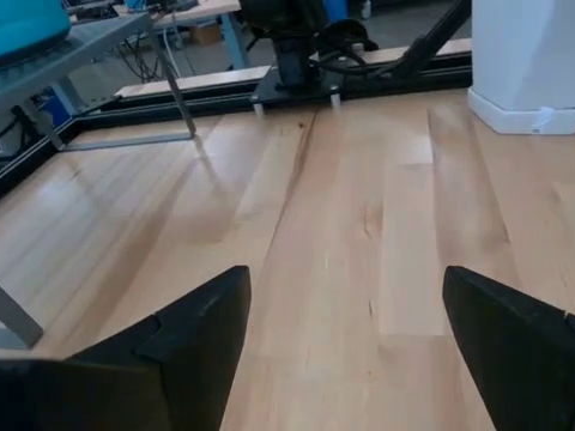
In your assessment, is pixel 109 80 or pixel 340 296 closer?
pixel 340 296

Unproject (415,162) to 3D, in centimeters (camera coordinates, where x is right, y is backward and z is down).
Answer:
(12.4, -37.0, -5.2)

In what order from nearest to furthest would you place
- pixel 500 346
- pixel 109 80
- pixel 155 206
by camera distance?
pixel 500 346
pixel 155 206
pixel 109 80

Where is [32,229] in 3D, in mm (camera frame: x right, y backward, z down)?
(-272, -432, 15)

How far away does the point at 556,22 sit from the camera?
0.29m

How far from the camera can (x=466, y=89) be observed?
46.0 centimetres

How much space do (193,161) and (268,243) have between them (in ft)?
0.64

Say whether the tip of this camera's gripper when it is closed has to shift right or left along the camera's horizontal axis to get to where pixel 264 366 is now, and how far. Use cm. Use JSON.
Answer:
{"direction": "left", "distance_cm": 3.2}

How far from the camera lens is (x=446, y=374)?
0.21 meters

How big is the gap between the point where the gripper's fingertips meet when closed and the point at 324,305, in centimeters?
16.1

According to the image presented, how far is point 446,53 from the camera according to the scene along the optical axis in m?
0.49

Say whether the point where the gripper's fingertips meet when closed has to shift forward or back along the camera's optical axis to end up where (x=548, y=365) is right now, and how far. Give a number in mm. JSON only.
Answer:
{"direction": "back", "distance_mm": 45}

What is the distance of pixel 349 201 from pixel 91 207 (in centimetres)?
28.7

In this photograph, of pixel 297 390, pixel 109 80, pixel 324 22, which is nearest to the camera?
pixel 297 390

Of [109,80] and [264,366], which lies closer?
[264,366]

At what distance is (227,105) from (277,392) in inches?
16.77

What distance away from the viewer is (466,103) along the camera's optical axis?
43.5 cm

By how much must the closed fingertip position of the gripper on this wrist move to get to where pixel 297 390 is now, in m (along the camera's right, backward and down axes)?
(-0.012, -0.114, 0.081)

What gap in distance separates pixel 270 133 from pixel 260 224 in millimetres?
172

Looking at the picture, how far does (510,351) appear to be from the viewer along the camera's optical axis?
74 mm

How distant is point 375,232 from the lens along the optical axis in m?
0.31

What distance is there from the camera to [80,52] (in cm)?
34.7

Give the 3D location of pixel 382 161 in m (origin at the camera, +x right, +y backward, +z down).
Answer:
(0.095, -0.382, -0.054)

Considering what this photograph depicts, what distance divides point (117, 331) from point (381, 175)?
0.26 metres

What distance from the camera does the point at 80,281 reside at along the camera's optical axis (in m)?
0.34

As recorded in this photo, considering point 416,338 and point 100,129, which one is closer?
point 416,338

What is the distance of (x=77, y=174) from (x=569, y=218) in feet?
1.77
